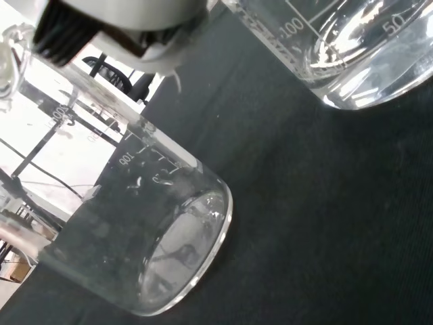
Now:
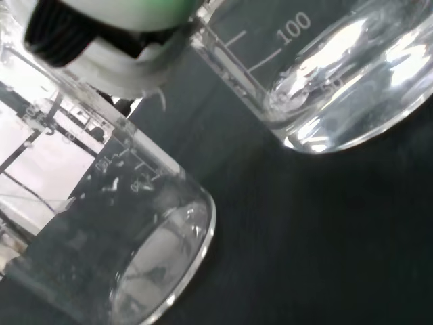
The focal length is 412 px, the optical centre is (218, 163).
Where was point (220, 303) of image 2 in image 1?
[237, 285]
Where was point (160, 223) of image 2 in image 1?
[180, 211]
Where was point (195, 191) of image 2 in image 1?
[212, 182]
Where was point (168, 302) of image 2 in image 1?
[192, 284]
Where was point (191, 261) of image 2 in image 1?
[211, 245]
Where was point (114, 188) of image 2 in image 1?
[138, 184]
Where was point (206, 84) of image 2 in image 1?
[221, 71]
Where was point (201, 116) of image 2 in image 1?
[217, 103]
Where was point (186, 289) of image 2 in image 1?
[207, 272]
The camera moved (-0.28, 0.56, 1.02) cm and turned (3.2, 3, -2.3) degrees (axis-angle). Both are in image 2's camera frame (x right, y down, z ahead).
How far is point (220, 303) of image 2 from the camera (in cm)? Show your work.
Match in image 1: (237, 285)
Lens distortion: small
Corrected for the turn = (237, 285) rotated by (-3.2, -3, 2.3) degrees = (210, 311)
Disparity in x = 210 − 220 = -10 px
Pixels from centre = 210 − 218 = -8 px
Depth = (focal length × move right − pixels from centre × move ahead) / disparity = (412 × (-0.28) − (-8) × 1.02) / (-10) = (-115.36 − (-8.16)) / (-10) = -107.2 / (-10) = 10.7 cm
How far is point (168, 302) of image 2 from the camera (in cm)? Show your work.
Match in image 1: (192, 284)
Lens distortion: small
Corrected for the turn = (192, 284) rotated by (-3.2, -3, 2.3) degrees = (164, 309)
Disparity in y = 309 − 302 = 7 px, too small to triangulate
Depth by eye ≈ 13.4 cm
